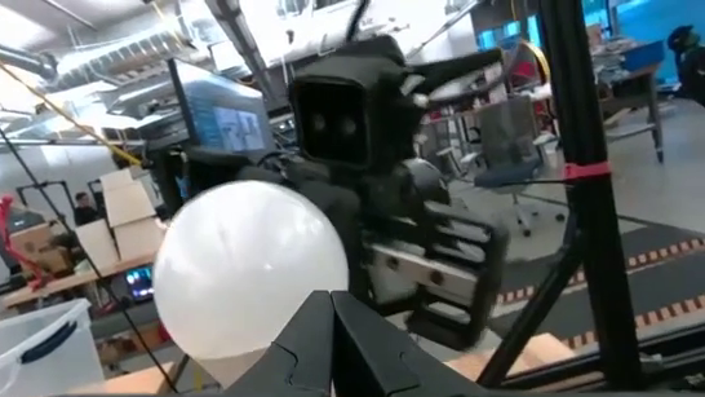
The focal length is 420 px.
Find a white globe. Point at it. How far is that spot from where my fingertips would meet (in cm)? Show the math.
Where the fingertips would meet: at (336, 309), depth ≈ 11.0 cm
White globe: at (249, 254), depth ≈ 13.6 cm
Forward = object depth - fingertip depth = 13.6 - 11.0 = 2.6 cm
Right of the fingertips ≈ -2.6 cm
Down from the fingertips ≈ -1.3 cm
Distance = √(forward² + right² + down²) = √(2.6² + (-2.6)² + (-1.3)²) = 3.9 cm
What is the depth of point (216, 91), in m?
0.967
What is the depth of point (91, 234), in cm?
213.8
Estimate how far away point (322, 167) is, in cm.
24.4
